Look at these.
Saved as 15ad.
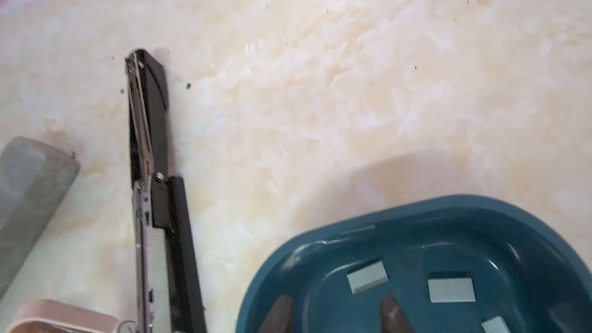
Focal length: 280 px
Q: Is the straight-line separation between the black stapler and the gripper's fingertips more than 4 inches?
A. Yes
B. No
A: A
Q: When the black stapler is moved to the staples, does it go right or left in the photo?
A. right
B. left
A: A
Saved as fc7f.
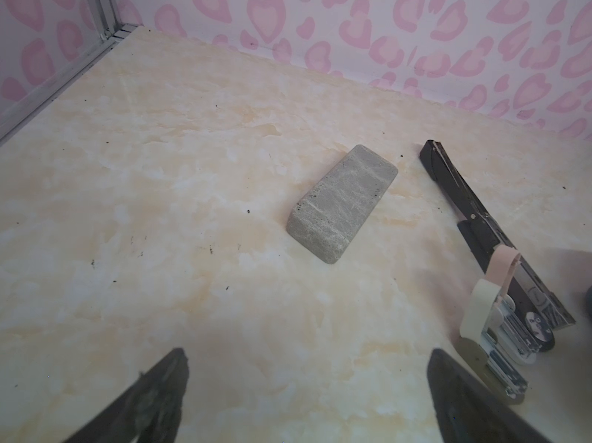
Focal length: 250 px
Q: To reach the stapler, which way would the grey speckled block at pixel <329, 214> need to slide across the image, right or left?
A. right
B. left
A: A
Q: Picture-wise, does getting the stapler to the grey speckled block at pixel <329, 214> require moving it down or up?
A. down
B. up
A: B
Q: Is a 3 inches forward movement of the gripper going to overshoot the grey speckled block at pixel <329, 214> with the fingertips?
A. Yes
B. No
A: B
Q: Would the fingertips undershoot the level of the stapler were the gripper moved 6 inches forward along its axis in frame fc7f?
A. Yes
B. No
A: B
